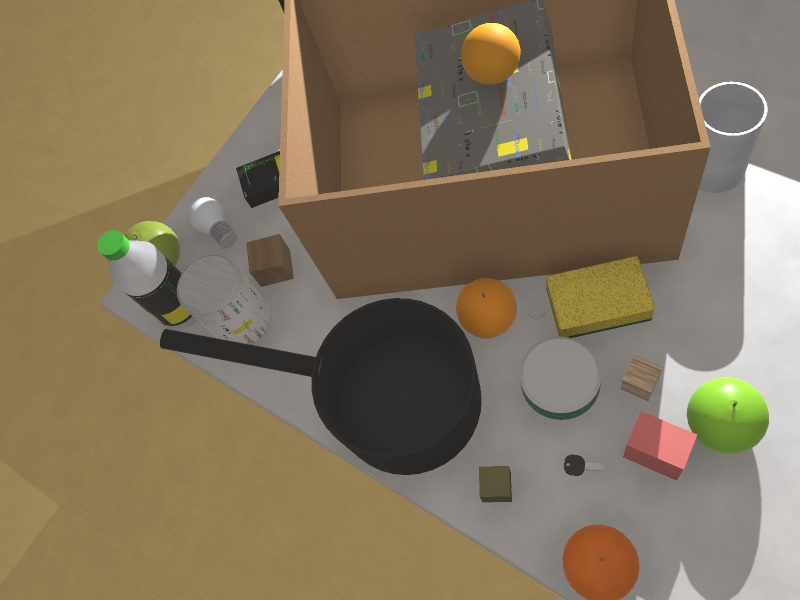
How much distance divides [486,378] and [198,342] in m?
0.32

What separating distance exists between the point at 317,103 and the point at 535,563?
571 mm

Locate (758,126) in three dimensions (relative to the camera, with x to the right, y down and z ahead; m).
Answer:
(0.372, -0.180, 0.821)

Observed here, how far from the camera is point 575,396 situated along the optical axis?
2.688 feet

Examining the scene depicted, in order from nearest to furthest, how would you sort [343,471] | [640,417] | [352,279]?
[640,417], [352,279], [343,471]

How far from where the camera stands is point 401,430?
2.859 feet

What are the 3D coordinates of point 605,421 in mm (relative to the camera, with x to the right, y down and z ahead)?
(218, 129, 838)

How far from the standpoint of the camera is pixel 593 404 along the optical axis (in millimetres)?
848

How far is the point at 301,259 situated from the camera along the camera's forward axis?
39.00 inches

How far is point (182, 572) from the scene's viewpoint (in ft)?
4.90

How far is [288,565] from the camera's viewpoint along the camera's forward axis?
4.793 feet

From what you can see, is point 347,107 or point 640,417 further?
point 347,107

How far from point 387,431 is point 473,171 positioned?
298 mm

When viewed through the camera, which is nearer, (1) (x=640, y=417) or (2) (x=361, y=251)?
(1) (x=640, y=417)

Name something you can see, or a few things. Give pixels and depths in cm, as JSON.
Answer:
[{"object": "bulb", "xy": [211, 221], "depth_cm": 99.5}, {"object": "sponge", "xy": [600, 297], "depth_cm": 86.0}]

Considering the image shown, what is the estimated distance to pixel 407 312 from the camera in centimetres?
86.0

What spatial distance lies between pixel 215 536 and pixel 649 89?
111.7 centimetres

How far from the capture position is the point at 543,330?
0.89 m
